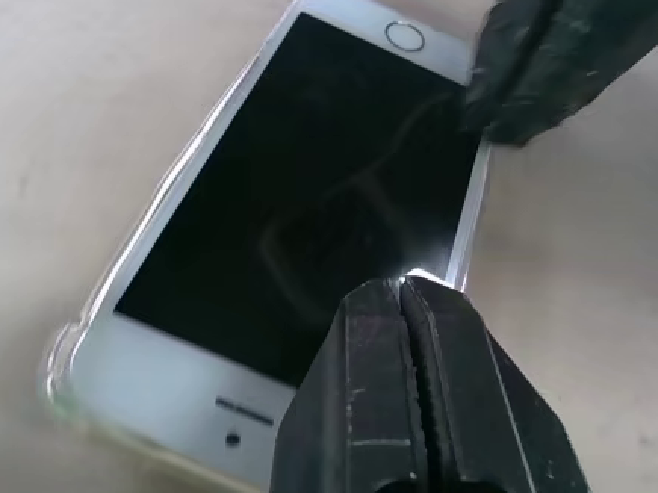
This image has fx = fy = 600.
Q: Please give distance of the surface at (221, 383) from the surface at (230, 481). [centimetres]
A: 1.5 centimetres
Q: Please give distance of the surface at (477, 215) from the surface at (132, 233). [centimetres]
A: 6.7 centimetres
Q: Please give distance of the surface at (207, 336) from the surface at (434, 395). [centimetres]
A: 4.6 centimetres
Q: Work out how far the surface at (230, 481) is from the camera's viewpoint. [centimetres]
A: 8.5 centimetres
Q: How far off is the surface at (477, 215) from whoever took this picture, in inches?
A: 4.8 inches
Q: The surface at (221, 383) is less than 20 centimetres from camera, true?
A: yep
